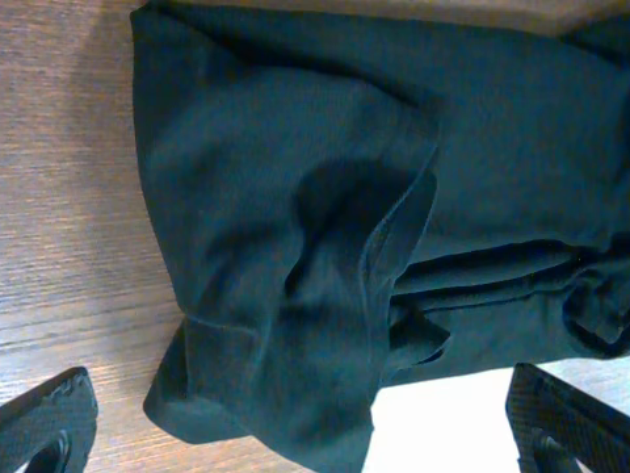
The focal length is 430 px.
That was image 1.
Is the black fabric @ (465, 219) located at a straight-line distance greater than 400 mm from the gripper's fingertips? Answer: no
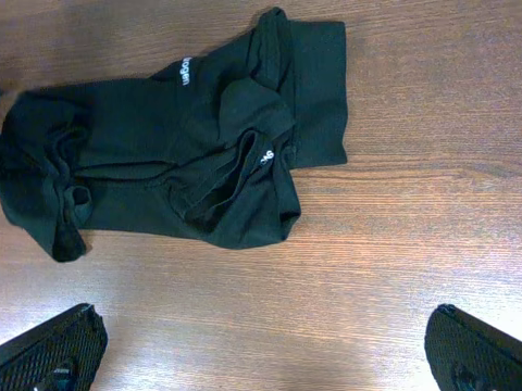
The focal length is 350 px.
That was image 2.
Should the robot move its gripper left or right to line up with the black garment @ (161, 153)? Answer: left
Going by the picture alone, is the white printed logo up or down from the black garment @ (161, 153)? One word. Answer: up
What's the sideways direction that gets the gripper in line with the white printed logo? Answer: left
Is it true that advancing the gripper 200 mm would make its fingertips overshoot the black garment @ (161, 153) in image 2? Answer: no
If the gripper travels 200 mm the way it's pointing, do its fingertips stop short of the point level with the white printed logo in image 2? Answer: yes
